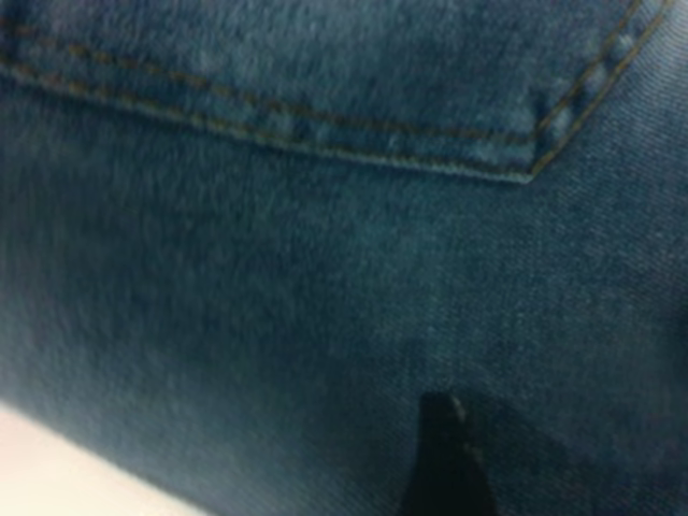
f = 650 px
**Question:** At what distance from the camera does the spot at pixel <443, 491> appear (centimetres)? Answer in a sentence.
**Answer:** The estimated depth of the spot at pixel <443, 491> from the camera is 9.0 cm.

